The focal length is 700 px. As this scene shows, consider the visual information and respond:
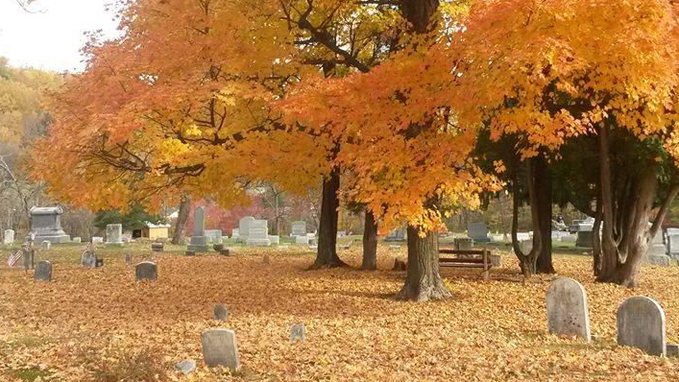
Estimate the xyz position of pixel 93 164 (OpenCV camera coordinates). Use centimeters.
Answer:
(-601, -65, 1712)

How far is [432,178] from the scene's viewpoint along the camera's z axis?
11905mm

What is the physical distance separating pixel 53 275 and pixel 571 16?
15046mm

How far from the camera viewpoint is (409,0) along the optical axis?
47.8 feet

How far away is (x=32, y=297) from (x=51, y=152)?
3191mm

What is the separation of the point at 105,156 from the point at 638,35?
11875 millimetres

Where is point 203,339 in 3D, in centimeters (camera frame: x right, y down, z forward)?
(-162, 176, 841)

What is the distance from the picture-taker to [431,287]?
14491 mm

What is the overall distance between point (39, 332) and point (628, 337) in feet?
29.0

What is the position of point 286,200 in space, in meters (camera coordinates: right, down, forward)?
(-3.98, 0.68, 52.87)

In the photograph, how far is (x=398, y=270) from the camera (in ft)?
67.9

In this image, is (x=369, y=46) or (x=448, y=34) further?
(x=369, y=46)

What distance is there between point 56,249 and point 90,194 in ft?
51.7

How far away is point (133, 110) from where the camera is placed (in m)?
13.7

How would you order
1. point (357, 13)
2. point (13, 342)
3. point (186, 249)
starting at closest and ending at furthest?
point (13, 342), point (357, 13), point (186, 249)

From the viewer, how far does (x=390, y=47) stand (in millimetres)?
18572

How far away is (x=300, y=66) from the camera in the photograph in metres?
15.5

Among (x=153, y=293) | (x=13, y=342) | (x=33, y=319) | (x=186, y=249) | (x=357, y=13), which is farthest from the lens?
(x=186, y=249)

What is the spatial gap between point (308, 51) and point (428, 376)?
36.2ft

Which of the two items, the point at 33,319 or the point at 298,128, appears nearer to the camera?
the point at 33,319

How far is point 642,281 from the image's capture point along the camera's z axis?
60.8ft

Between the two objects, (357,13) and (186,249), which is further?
(186,249)

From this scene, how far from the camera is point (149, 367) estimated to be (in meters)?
7.83
